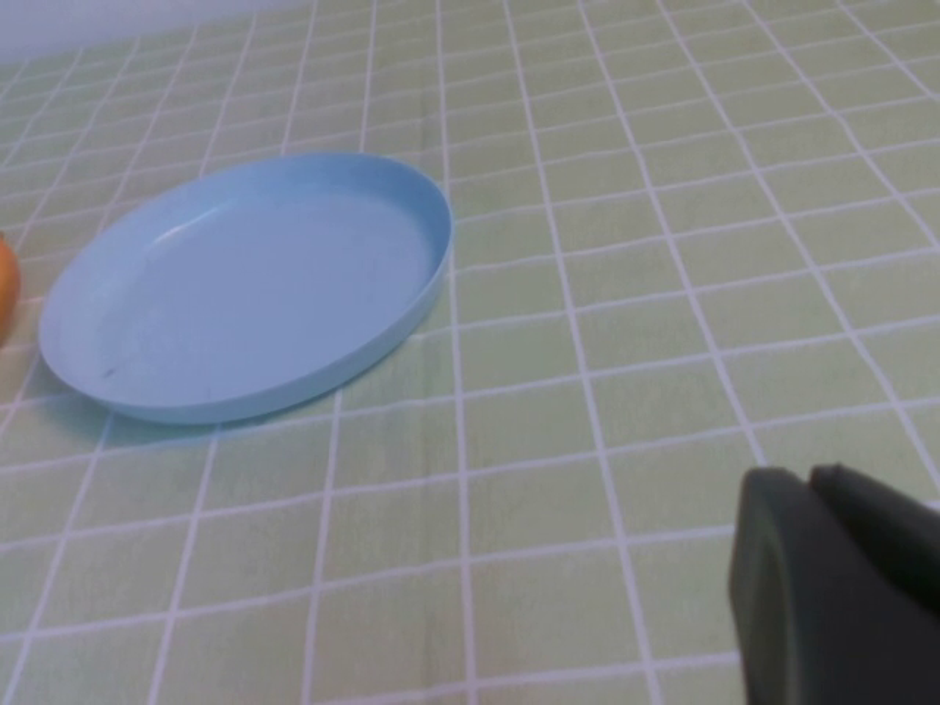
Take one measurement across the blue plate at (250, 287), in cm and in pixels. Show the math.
Physical size ~ 18.0 cm
Edge pixels: (43, 357), (451, 227)
Size in the image = sqrt((451 - 43)**2 + (357 - 227)**2) = 428 px
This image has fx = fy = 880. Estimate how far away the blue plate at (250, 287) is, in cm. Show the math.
Distance = focal length * physical size / size in the image = 880 * 18.0 / 428 = 37.0 cm
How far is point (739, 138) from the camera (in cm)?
44.2
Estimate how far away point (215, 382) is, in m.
0.356
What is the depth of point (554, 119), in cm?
48.3
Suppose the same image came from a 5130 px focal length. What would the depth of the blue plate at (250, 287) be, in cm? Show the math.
Distance = focal length * physical size / size in the image = 5130 * 18.0 / 428 = 215.7 cm
